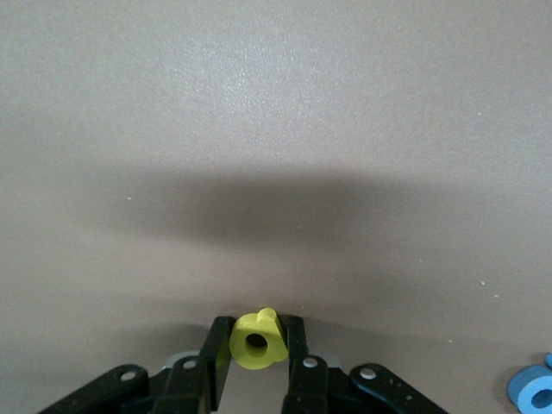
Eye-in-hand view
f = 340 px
[request] Camera distance of point (x=410, y=357), in meters?
[reply] The depth is 0.16 meters.
[request] Estimate the camera's range to point (x=486, y=16). Use meters.
[reply] Somewhere near 0.13 meters.
[request] Find the distance between point (x=30, y=45) and the camera. Use meters.
[reply] It's roughly 0.13 meters from the lens.
[request] Judging from the image, how far is point (x=517, y=163) from point (x=381, y=257), in meters?
[reply] Best guess: 0.07 meters.
[request] What's the as-the-crow-flies distance from point (x=486, y=16) to point (x=30, y=45), in meters?
[reply] roughly 0.18 meters
[request] Point (x=152, y=344) to point (x=197, y=241), how far, in meters?
[reply] Around 0.06 meters.
